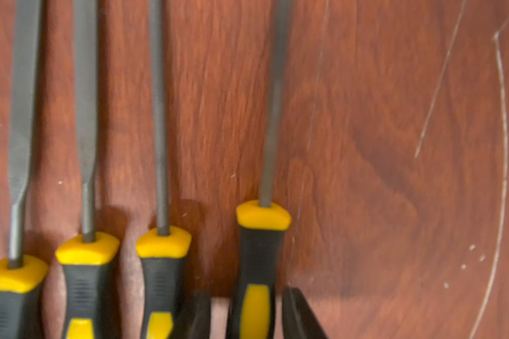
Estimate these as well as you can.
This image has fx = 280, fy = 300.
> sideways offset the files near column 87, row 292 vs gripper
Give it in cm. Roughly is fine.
left 5 centimetres
